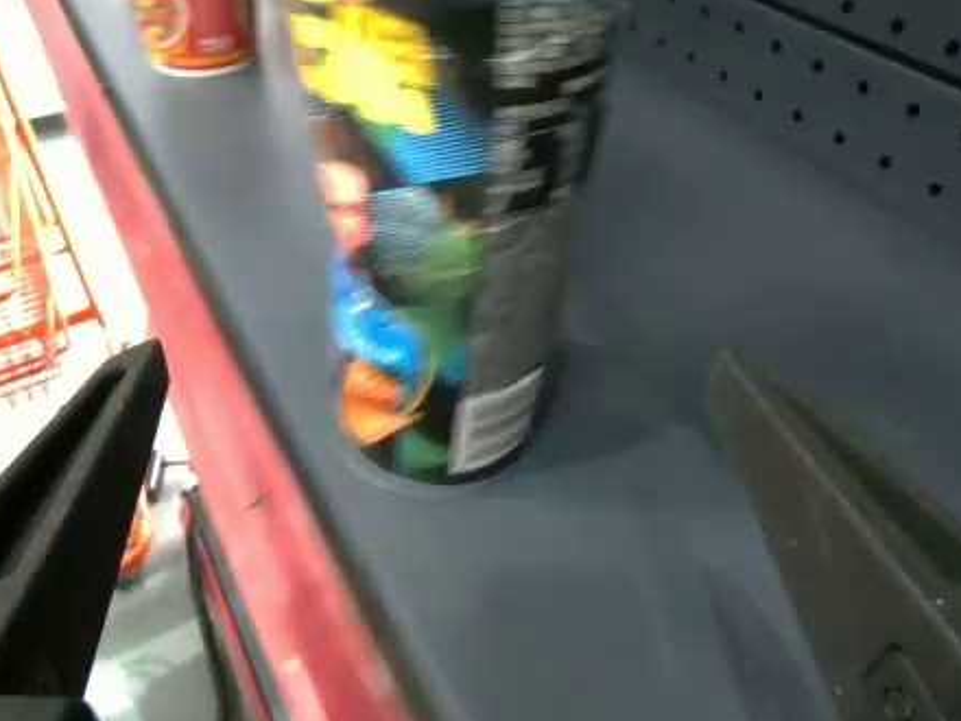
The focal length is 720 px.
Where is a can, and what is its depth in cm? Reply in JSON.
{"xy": [188, 36], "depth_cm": 39.5}
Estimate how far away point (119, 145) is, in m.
0.370
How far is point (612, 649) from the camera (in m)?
0.202
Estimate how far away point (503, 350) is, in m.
0.185
